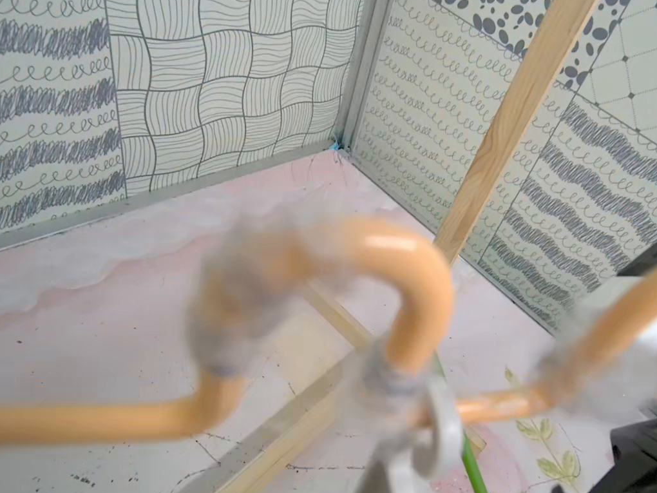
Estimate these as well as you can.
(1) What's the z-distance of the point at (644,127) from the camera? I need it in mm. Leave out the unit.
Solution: 488
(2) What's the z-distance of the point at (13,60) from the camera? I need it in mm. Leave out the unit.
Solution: 455
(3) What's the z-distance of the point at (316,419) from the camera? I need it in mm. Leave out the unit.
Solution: 391
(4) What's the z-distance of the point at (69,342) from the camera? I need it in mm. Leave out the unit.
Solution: 449
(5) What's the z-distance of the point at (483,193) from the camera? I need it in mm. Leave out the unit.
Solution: 327
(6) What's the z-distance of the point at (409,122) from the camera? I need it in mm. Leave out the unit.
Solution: 752
